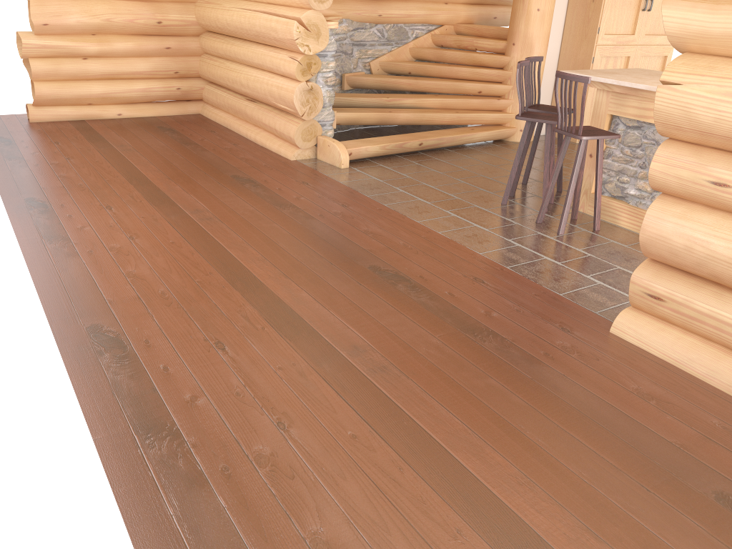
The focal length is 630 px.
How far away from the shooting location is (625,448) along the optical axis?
9.52 ft

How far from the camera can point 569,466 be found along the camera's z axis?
109 inches

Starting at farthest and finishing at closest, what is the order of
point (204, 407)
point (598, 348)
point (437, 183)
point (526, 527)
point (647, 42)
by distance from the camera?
point (647, 42) → point (437, 183) → point (598, 348) → point (204, 407) → point (526, 527)

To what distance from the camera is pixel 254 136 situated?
8065mm

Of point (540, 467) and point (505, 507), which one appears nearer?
point (505, 507)

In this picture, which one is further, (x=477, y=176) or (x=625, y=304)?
(x=477, y=176)

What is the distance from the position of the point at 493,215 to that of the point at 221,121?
474 cm

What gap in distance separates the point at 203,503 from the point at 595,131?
14.5 feet

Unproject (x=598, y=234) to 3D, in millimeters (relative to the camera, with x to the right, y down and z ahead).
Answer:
(2032, -346, 5535)

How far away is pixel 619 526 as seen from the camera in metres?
2.47

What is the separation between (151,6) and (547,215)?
625 cm

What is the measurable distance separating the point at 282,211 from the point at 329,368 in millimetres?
2581

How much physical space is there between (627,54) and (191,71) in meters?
6.26

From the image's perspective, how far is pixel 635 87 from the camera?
17.2ft

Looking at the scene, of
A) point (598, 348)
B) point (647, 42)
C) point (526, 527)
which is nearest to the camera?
point (526, 527)

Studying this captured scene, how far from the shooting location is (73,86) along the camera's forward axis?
858 cm

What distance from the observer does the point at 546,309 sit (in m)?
4.16

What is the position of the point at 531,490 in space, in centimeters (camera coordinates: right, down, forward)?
(69, 90, 263)

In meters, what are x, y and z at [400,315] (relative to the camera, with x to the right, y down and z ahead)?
(0.22, 0.26, 3.98)

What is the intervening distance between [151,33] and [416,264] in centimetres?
629

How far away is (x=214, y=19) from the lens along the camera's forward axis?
8399 mm

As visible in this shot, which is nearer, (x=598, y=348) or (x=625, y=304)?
(x=598, y=348)

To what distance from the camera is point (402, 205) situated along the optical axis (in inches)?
237
